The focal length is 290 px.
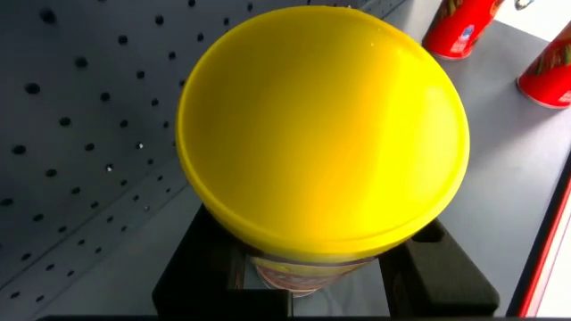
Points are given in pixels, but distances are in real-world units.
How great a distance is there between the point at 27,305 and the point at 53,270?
0.034 m

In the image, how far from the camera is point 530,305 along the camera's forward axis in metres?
0.235

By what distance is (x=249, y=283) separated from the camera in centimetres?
24.4

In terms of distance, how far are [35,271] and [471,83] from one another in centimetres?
49.8

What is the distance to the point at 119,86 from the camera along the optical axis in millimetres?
179

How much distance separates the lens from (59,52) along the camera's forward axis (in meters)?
0.144

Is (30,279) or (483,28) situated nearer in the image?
(30,279)

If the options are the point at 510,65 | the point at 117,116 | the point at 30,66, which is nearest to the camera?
the point at 30,66

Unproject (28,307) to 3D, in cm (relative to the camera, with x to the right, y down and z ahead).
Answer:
(-20.3, 11.1, 23.3)

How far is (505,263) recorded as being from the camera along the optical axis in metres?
0.252

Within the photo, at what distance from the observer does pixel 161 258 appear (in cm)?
26.2

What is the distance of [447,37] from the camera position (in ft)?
1.213

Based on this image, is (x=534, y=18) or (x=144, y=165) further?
(x=534, y=18)

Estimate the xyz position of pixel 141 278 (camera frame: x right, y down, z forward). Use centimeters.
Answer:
(-12.4, 9.6, 25.3)

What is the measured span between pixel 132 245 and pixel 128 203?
0.150ft

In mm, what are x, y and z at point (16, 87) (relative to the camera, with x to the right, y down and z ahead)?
(-129, -39, 139)

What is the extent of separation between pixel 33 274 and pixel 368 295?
10.19 inches

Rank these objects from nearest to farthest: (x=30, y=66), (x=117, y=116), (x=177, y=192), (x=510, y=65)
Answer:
(x=30, y=66) < (x=117, y=116) < (x=177, y=192) < (x=510, y=65)

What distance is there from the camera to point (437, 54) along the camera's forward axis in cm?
39.4

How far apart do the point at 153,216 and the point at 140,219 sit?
13mm

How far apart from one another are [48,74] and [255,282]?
200 millimetres

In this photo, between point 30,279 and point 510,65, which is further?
point 510,65

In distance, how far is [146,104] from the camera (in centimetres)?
20.3
